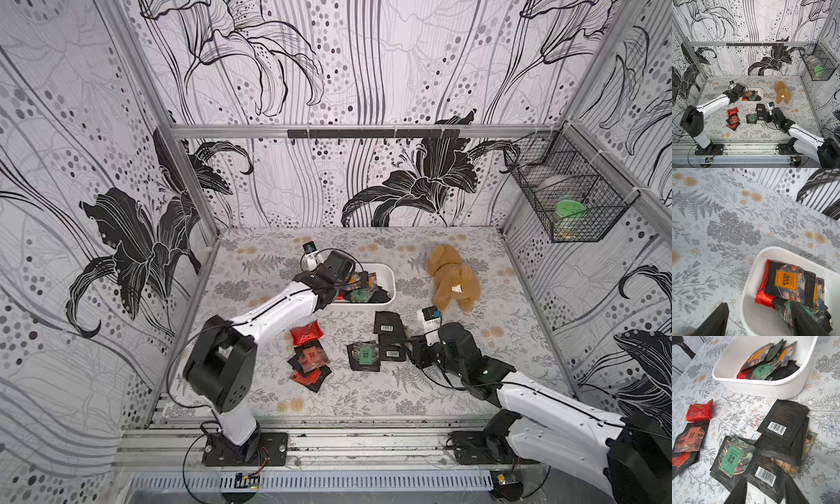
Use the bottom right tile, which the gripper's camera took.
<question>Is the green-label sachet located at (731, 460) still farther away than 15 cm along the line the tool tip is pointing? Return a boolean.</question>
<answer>false</answer>
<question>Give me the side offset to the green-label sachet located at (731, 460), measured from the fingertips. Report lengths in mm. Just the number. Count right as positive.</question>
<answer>-71</answer>
